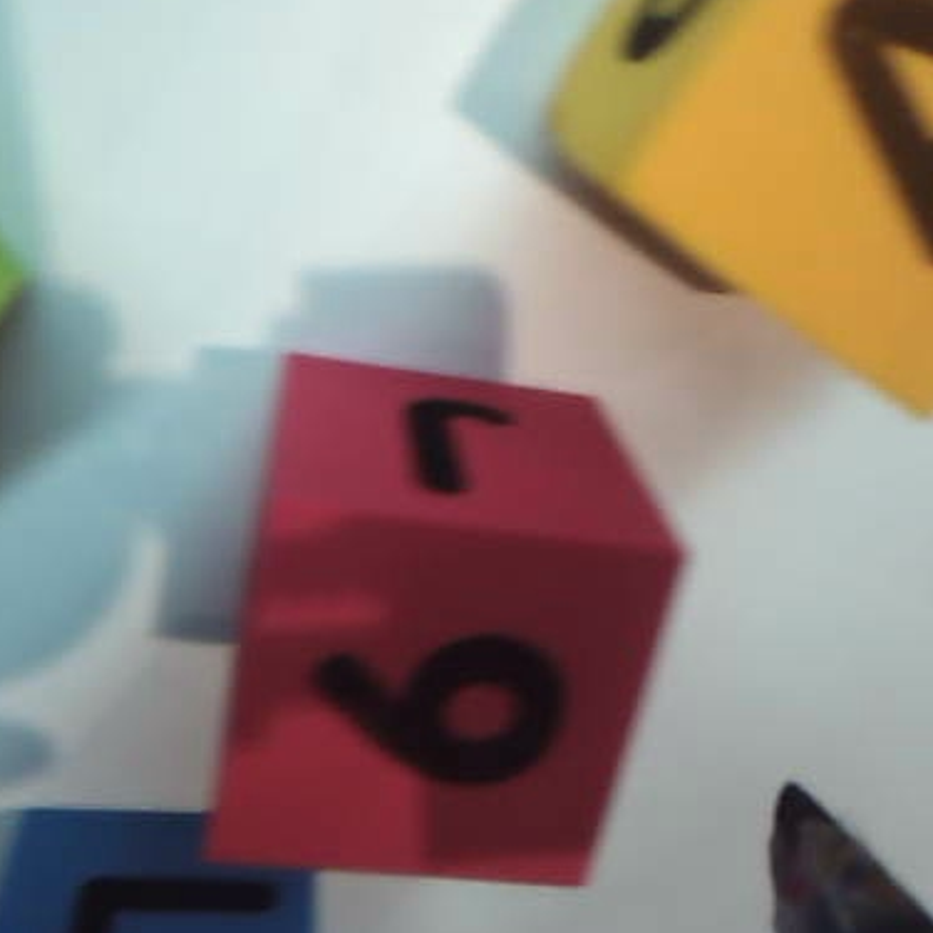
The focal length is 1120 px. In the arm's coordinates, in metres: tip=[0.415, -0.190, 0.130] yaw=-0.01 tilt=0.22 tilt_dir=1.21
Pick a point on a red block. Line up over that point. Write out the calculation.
Red block: at (445, 621)
Spot straight below the gripper: (336, 632)
Offset right in the image: about 0.012 m
Offset up in the image: about 0.001 m
Image right, in the arm's axes = (cos(yaw), sin(yaw)) = (cos(-0.01), sin(-0.01)) = (1.000, -0.010)
Image up, in the arm's axes = (-sin(yaw), cos(yaw)) = (0.010, 1.000)
Move = offset right * image right + offset up * image up = 0.012 * (1.000, -0.010) + 0.001 * (0.010, 1.000) = (0.012, 0.001) m
New position = tip + move = (0.415, -0.190) + (0.012, 0.001) = (0.427, -0.189) m
Distance to move = sqrt(0.012^2 + 0.001^2) = 0.012 m
Already lined up (within 0.02 m)? 0.012 < 0.02, so yes
